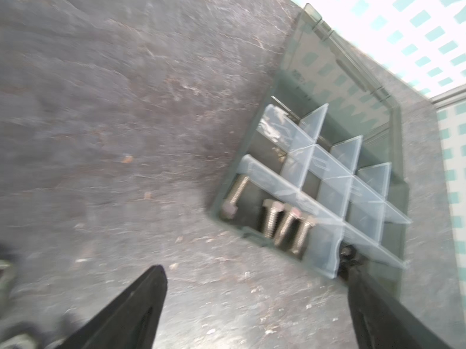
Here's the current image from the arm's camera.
Looking at the image, the dark grey plastic organiser box located at (319,157) is positioned relative to the silver screw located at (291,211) in this vertical direction: up.
The direction the dark grey plastic organiser box located at (319,157) must move sideways to be horizontally centred in the image is left.
From the camera's view, the hand is located, with respect to the silver screw, on the left.
